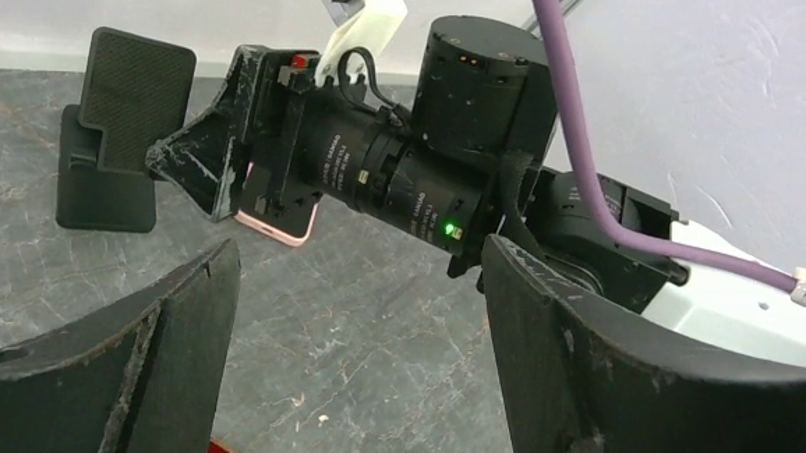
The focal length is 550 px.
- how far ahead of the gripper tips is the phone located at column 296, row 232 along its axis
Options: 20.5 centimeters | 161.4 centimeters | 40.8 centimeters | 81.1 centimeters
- 20.5 centimeters
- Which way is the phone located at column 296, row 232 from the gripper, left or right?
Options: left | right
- left
